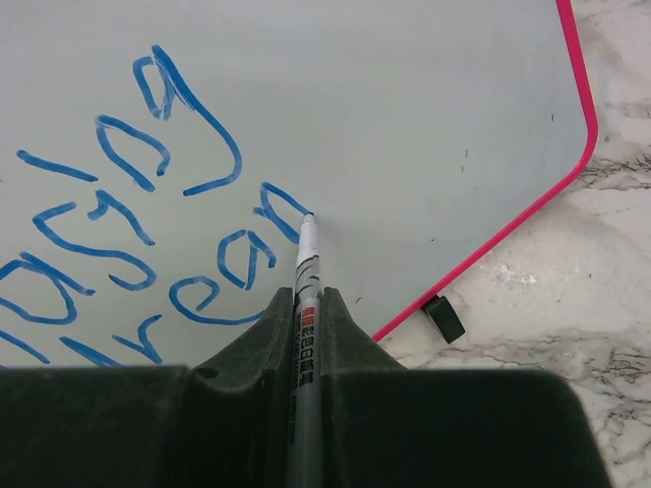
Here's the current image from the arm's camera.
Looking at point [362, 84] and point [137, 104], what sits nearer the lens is point [137, 104].
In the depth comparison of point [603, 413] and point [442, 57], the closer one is point [442, 57].
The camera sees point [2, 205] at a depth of 14.8 centimetres.
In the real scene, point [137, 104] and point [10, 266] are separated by 8.5 centimetres, point to point.
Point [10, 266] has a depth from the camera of 16.0 centimetres.
